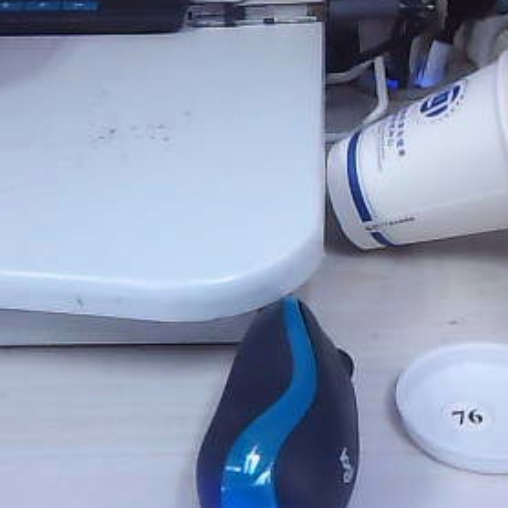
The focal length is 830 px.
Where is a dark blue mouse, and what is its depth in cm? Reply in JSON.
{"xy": [282, 437], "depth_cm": 24.5}
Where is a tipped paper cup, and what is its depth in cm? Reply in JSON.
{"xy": [457, 148], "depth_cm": 34.6}
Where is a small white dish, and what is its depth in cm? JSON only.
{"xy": [490, 408], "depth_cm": 31.8}
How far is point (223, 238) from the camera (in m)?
0.318
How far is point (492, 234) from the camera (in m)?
0.415
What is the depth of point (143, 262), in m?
0.309
